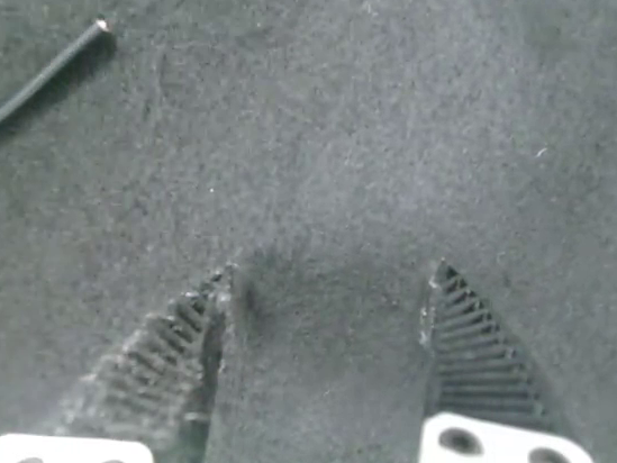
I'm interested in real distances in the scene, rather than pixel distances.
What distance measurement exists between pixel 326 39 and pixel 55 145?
0.231 ft

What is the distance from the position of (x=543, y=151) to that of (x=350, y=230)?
53 millimetres

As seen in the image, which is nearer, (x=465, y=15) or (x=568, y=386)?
(x=465, y=15)

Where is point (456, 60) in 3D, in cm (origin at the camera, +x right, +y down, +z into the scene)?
(3.6, -4.2, 12.6)

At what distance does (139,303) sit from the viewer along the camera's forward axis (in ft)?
0.428

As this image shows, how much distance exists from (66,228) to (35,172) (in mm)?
15

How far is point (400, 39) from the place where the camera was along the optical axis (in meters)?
0.124

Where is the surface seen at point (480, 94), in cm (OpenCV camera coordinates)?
(4.3, -3.4, 12.8)

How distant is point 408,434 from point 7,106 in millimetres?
134

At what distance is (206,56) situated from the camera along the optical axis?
120 millimetres

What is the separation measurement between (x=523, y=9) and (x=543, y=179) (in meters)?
0.042

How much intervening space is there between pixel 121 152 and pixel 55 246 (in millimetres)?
29

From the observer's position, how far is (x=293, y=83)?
0.123 meters

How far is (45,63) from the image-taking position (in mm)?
117

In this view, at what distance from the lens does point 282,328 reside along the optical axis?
0.444 feet

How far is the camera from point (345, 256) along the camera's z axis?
0.436 feet

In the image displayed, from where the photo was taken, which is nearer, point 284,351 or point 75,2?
point 75,2

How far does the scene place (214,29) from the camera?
120 mm

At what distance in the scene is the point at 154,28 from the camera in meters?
0.118

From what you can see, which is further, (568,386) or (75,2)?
(568,386)

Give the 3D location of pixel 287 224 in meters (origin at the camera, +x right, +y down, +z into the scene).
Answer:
(-0.005, -0.002, 0.130)
